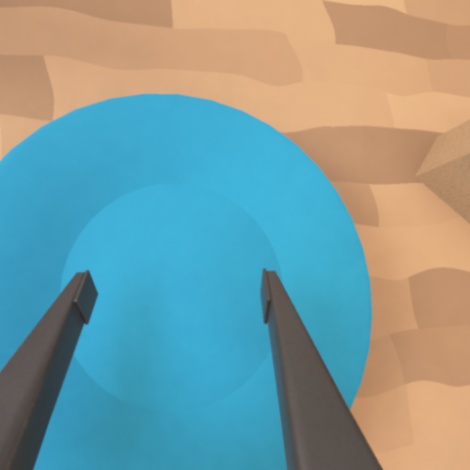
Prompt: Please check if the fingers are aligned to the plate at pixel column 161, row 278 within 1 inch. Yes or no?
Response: No.

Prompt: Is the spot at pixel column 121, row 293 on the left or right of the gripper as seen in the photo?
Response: left

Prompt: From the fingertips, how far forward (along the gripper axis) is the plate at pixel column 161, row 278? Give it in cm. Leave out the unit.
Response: 3.6

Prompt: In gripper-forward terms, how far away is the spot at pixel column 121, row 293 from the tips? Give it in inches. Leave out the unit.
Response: 1.0

